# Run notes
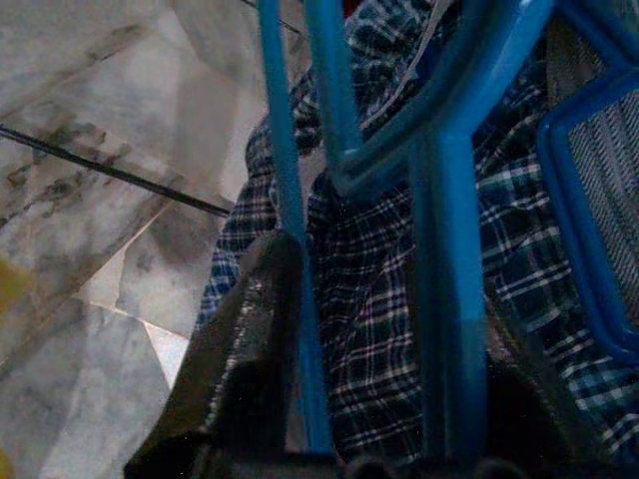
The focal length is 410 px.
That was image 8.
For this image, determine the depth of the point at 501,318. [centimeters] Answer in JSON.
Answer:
{"value_cm": 6.9}
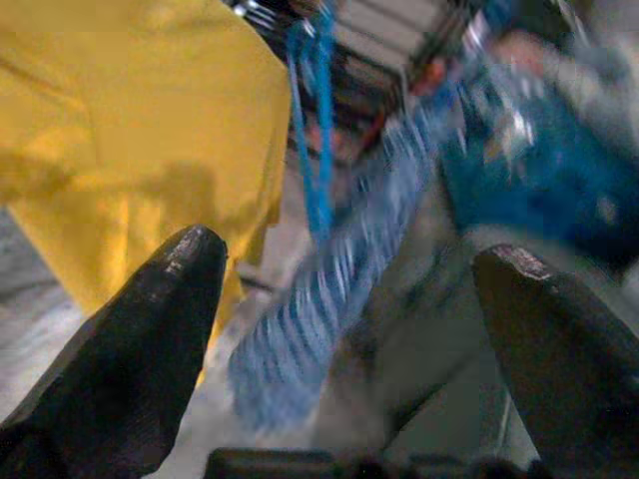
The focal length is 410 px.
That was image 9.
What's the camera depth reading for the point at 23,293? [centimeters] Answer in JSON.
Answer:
{"value_cm": 86.0}
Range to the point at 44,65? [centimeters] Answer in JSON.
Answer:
{"value_cm": 34.8}
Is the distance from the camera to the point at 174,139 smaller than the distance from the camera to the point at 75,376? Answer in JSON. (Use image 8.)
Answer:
{"value": false}
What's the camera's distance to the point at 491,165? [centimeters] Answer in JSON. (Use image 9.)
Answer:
{"value_cm": 82.2}
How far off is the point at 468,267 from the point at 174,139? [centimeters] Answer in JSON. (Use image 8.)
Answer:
{"value_cm": 89.8}
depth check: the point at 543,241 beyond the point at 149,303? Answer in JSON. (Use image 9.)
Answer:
{"value": true}
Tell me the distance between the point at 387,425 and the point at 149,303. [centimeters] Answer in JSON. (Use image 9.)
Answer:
{"value_cm": 87.1}
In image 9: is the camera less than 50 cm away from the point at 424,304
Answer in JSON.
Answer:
{"value": false}
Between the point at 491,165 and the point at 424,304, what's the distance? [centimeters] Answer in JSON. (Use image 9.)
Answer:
{"value_cm": 31.6}
